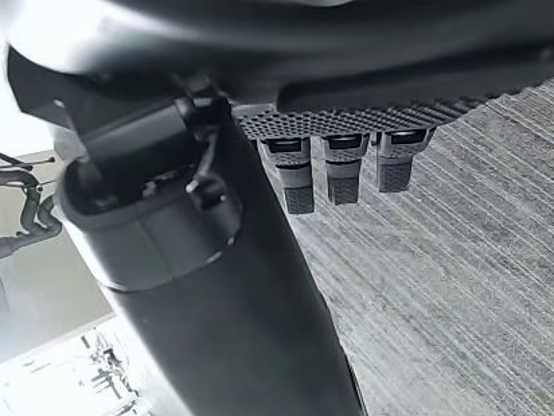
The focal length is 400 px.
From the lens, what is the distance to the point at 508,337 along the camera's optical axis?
66.1 cm

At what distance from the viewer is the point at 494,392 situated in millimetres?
709

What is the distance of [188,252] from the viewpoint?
57mm

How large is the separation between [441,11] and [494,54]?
0.041 feet

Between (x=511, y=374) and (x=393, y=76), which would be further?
(x=511, y=374)

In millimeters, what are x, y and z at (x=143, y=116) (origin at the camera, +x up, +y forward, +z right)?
(12, 56, -18)

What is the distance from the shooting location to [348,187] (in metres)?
0.177

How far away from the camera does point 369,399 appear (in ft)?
3.155

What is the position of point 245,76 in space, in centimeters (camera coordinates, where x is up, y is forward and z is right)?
(1.8, 5.7, -0.4)

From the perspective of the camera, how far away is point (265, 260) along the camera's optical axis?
0.063 metres

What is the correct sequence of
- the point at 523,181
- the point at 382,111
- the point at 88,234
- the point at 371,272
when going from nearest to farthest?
1. the point at 88,234
2. the point at 382,111
3. the point at 523,181
4. the point at 371,272

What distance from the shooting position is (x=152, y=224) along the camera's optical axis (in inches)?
2.17

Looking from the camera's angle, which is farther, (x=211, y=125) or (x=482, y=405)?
(x=482, y=405)

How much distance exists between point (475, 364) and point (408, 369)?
0.520 feet

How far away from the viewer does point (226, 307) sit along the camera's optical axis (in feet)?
0.197

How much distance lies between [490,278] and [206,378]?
0.705 meters

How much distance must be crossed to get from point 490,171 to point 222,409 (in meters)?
0.647

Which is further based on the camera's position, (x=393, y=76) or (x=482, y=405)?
(x=482, y=405)

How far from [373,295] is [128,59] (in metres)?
0.856

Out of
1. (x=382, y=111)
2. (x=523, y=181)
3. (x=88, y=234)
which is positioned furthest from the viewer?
(x=523, y=181)

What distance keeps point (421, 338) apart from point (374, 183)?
33.1 cm

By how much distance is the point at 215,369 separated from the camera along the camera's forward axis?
0.063 metres

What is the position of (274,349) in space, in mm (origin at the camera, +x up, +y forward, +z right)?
(-23, 63, 0)
